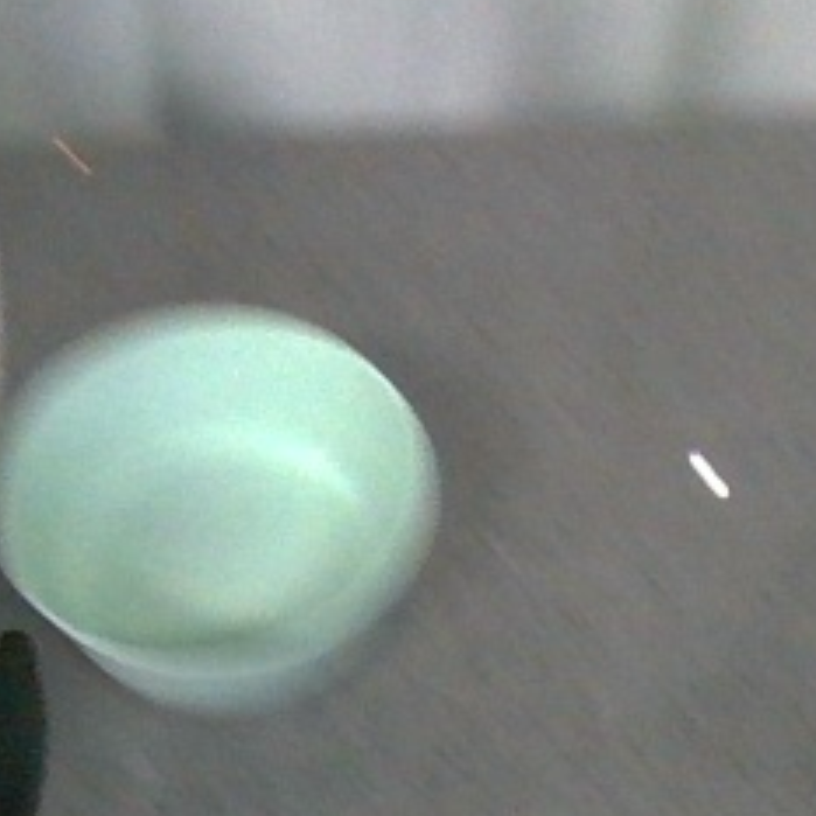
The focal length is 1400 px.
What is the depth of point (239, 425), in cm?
40.6
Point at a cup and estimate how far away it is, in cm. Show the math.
Pixel: (218, 485)
Edges: (41, 373), (375, 616)
Apparent size = sqrt((375 - 41)**2 + (616 - 373)**2) = 413 px
Real size ~ 11.7 cm
Depth = focal length * real size / apparent size = 1400 * 11.7 / 413 = 39.7 cm
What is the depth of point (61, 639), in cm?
37.0
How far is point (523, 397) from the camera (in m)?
0.426
